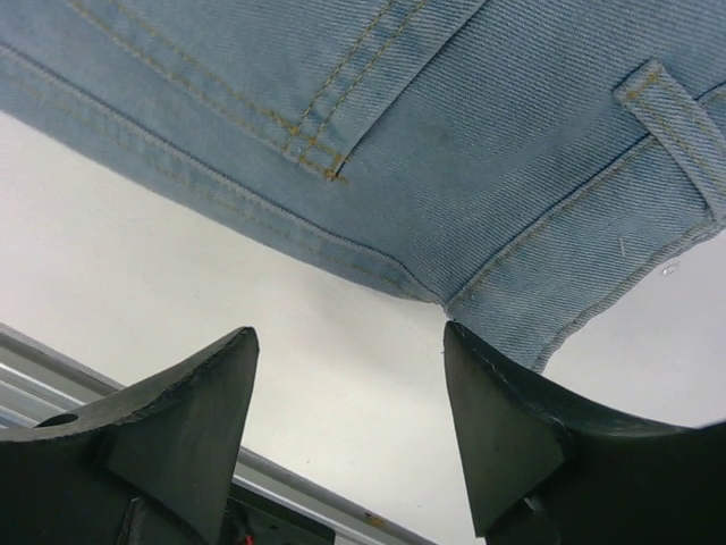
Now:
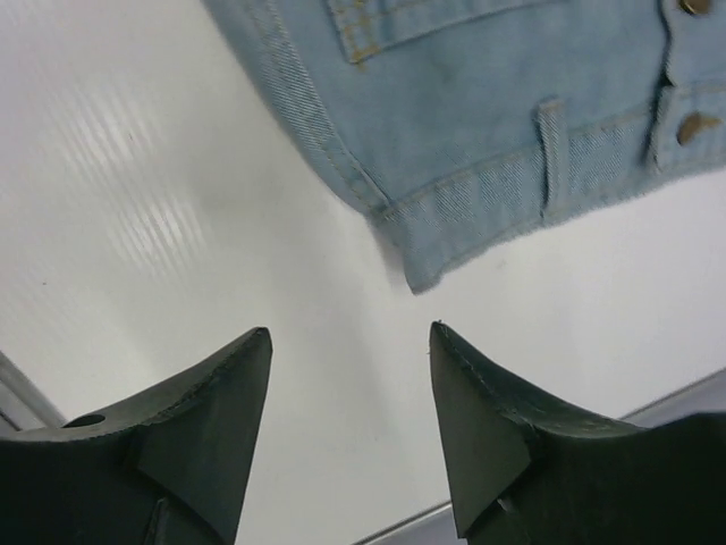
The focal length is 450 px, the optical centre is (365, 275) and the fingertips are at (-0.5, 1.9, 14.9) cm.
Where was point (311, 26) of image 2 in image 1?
[270, 175]
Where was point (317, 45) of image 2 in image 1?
[286, 188]
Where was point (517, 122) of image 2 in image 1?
[592, 128]
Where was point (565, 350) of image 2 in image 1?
out of view
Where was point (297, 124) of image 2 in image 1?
[315, 259]
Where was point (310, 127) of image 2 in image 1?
[328, 257]
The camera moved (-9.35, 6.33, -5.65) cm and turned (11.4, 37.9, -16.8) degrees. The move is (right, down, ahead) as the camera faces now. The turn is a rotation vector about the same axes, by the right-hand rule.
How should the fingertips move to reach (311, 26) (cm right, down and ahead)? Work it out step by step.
Same point in image 1: (270, 175)
Lens distortion: small
With the camera's turn undone = (270, 175) rotated by (-11.4, -37.9, 16.8) degrees = (-104, 155)
Shift in x = -104 - 311 = -415 px
Pixels from centre = -104 - 365 = -469 px
Depth = (focal length * move right - pixels from centre * move ahead) / shift = (450 * (-9.35) - (-469) * (-5.65)) / (-415) = (-4207.5 - 2649.85) / (-415) = -6857.35 / (-415) = 16.5 cm
Right of the camera = (x - centre x) * depth / focal length = (311 - 365) * 16.5 / 450 = -2.0 cm
Down from the camera = (y - centre y) * depth / focal length = (26 - 275) * 16.5 / 450 = -9.1 cm
From the fingertips = (right, down, depth) - fingertips = (-2.0, -9.1, 16.5) - (-0.5, 1.9, 14.9) = (-1.5, -11.0, 1.6) cm
Between the fingers? no
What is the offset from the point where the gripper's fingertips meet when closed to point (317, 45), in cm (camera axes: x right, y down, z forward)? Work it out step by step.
Same point in image 1: (286, 188)
Lens distortion: small
With the camera's turn undone = (286, 188) rotated by (-11.4, -37.9, 16.8) degrees = (-83, 181)
Shift in x = -83 - 317 = -400 px
Pixels from centre = -83 - 365 = -448 px
Depth = (focal length * move right - pixels from centre * move ahead) / shift = (450 * (-9.35) - (-448) * (-5.65)) / (-400) = (-4207.5 - 2531.2) / (-400) = -6738.7 / (-400) = 16.8 cm
Right of the camera = (x - centre x) * depth / focal length = (317 - 365) * 16.8 / 450 = -1.8 cm
Down from the camera = (y - centre y) * depth / focal length = (45 - 275) * 16.8 / 450 = -8.6 cm
From the fingertips = (right, down, depth) - fingertips = (-1.8, -8.6, 16.8) - (-0.5, 1.9, 14.9) = (-1.3, -10.5, 1.9) cm
Between the fingers? no
